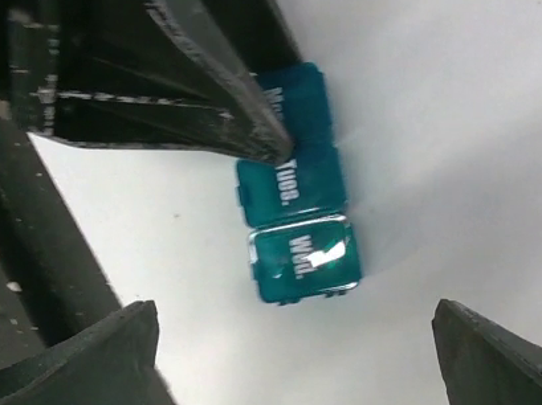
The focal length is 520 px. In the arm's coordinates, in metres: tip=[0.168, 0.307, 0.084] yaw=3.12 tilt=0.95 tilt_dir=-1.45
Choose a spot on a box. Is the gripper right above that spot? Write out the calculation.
Box: pixel (300, 254)
Where the gripper would land: (326, 300)
Offset right in the image ~ -0.008 m
Offset up in the image ~ 0.018 m
Image right, in the arm's axes = (cos(yaw), sin(yaw)) = (cos(3.12), sin(3.12)) = (-1.000, 0.022)
Image up, in the arm's axes = (-sin(yaw), cos(yaw)) = (-0.022, -1.000)
Move = offset right * image right + offset up * image up = -0.008 * (-1.000, 0.022) + 0.018 * (-0.022, -1.000) = (0.008, -0.018) m
Target = tip + move = (0.168, 0.307) + (0.008, -0.018) = (0.176, 0.289) m
Distance to move = sqrt(0.008**2 + (-0.018)**2) = 0.01970 m
Lined up (within 0.02 m)? 0.01970 < 0.02, so yes
